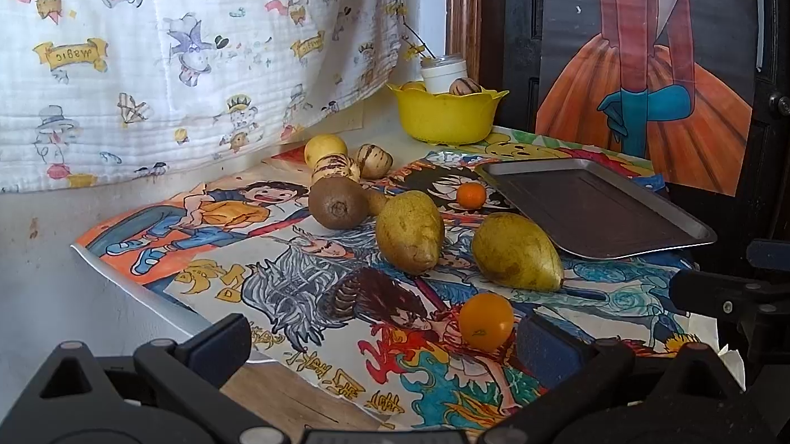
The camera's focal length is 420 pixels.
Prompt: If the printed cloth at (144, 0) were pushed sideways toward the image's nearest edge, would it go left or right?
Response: left

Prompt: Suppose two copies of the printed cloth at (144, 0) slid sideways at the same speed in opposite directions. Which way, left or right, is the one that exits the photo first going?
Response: left

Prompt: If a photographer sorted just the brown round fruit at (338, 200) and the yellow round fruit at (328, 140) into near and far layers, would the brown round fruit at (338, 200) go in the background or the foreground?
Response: the foreground

